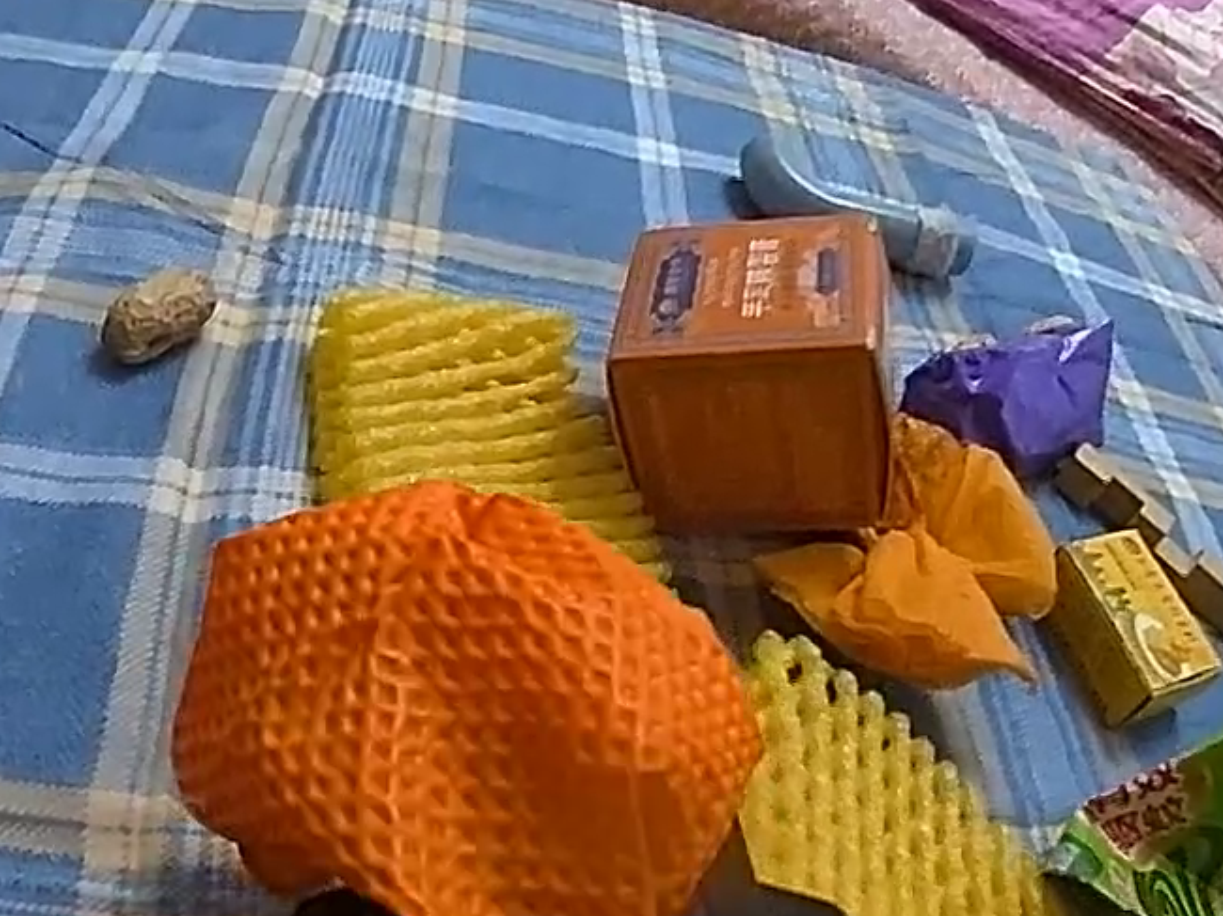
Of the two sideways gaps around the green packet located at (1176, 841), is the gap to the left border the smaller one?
no
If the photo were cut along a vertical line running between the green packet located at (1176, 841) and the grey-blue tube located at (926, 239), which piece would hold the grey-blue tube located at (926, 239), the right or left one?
left
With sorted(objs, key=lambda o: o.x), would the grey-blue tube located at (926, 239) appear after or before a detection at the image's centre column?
after
